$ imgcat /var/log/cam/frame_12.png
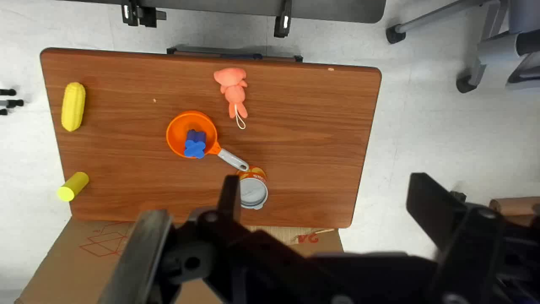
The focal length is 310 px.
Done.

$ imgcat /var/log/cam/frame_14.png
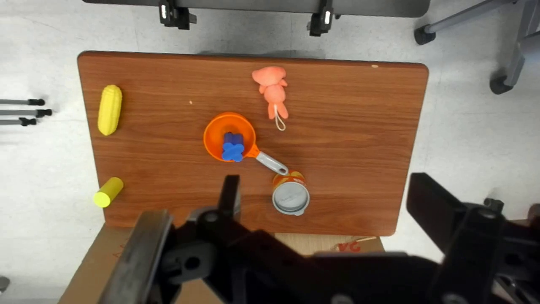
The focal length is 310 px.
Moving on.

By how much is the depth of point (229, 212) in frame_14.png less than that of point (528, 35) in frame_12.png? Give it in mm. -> 548
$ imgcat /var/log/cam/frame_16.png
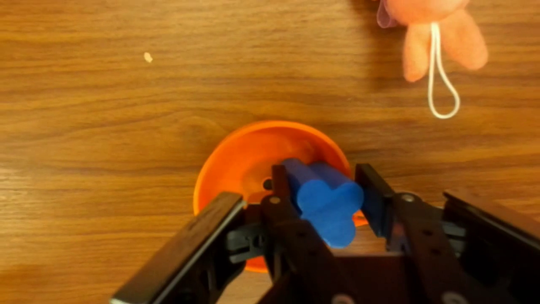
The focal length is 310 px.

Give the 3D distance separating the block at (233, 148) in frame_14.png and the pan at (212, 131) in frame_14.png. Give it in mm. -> 59
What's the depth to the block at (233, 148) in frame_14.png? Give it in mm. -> 512
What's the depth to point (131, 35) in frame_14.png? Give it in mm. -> 1182
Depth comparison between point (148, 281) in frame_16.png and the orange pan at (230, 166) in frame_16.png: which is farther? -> orange pan at (230, 166) in frame_16.png
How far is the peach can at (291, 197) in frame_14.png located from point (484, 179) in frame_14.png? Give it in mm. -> 1208
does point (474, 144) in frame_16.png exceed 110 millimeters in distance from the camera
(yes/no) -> yes
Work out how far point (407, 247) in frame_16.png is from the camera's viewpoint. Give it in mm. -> 94
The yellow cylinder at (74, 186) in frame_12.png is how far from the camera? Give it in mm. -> 564
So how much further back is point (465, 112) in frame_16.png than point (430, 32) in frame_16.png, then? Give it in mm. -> 45
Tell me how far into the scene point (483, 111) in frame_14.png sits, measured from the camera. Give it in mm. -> 1248
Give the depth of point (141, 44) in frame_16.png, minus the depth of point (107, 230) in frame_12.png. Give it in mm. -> -470
